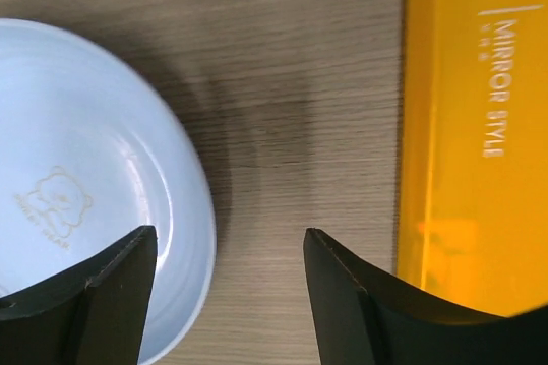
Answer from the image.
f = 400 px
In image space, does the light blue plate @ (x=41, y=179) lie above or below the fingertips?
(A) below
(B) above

B

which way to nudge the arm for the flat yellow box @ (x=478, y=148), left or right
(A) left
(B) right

B

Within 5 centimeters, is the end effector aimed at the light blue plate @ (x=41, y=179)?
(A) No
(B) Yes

A

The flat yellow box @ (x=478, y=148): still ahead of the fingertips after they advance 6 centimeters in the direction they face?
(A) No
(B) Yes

A

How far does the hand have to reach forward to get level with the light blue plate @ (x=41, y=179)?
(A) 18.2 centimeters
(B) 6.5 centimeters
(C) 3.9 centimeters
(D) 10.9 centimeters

B

